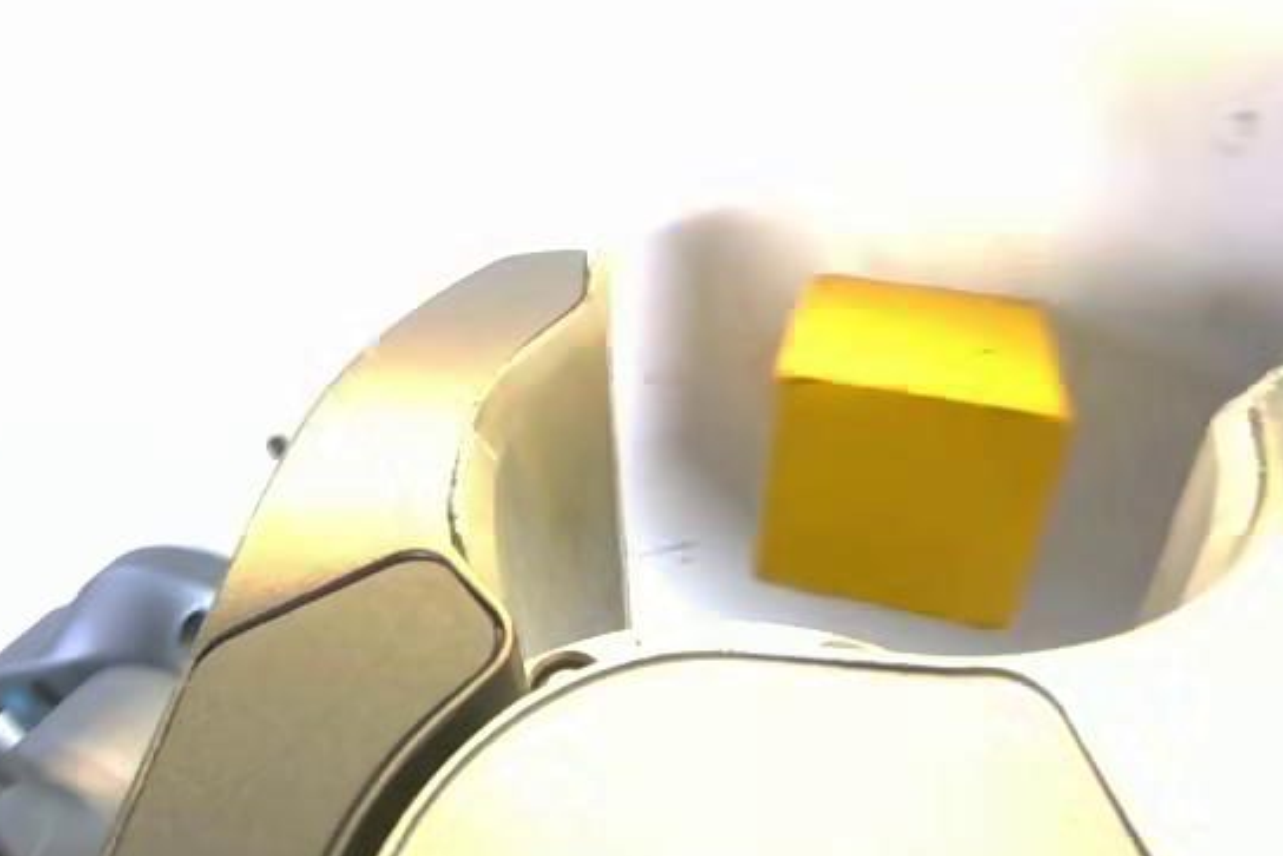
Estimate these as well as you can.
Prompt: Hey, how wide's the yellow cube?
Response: About 40 millimetres.

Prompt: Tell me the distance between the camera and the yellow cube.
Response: Roughly 132 millimetres.

